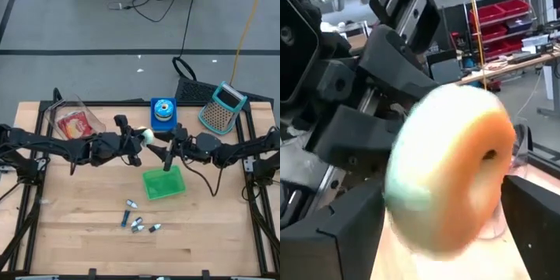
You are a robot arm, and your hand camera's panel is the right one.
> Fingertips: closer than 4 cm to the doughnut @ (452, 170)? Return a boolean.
True
